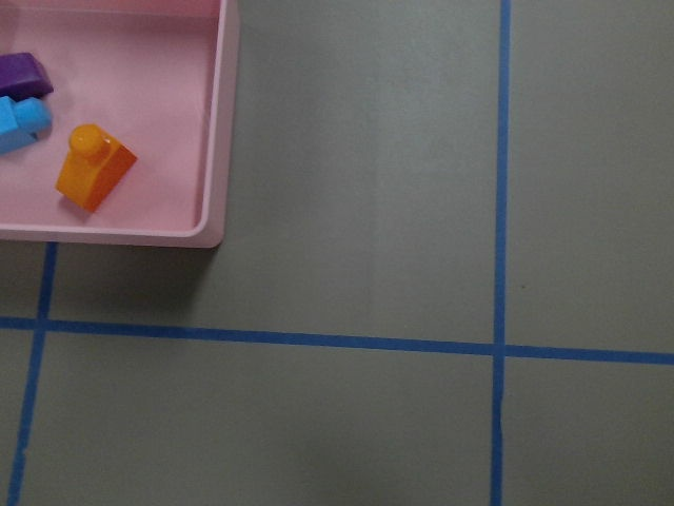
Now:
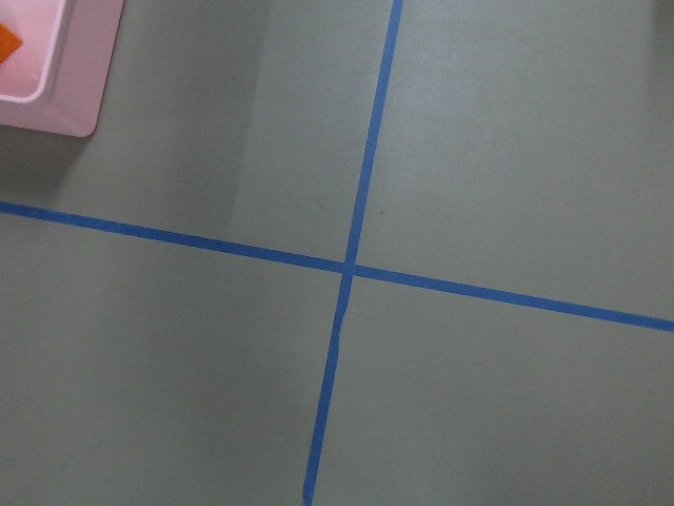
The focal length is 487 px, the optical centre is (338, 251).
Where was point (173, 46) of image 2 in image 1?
[287, 143]
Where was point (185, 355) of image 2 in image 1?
[348, 464]
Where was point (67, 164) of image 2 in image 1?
[198, 277]
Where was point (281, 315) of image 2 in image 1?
[439, 408]
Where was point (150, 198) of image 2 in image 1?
[287, 302]
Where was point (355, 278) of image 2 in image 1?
[506, 359]
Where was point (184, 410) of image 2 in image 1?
out of view
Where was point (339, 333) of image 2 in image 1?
[501, 419]
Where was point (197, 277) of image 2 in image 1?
[347, 379]
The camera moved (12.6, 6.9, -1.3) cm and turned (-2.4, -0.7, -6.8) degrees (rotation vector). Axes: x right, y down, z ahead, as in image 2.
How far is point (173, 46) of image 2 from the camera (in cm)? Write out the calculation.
Same point in image 1: (287, 143)
Lens distortion: small
Corrected for the turn = (287, 143) rotated by (2.4, 0.7, 6.8) degrees = (307, 117)
Disparity in x = 307 - 173 = 134 px
Pixels from centre = 307 - 338 = -31 px
Depth = (focal length * move right - pixels from centre * move ahead) / disparity = (487 * 12.6 - (-31) * (-1.3)) / 134 = (6136.2 - 40.3) / 134 = 6095.9 / 134 = 45.5 cm
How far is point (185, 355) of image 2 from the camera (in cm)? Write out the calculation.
Same point in image 1: (348, 464)
Lens distortion: small
Corrected for the turn = (348, 464) rotated by (2.4, 0.7, 6.8) degrees = (330, 440)
Disparity in x = 330 - 185 = 145 px
Pixels from centre = 330 - 338 = -8 px
Depth = (focal length * move right - pixels from centre * move ahead) / disparity = (487 * 12.6 - (-8) * (-1.3)) / 145 = (6136.2 - 10.4) / 145 = 6125.8 / 145 = 42.2 cm
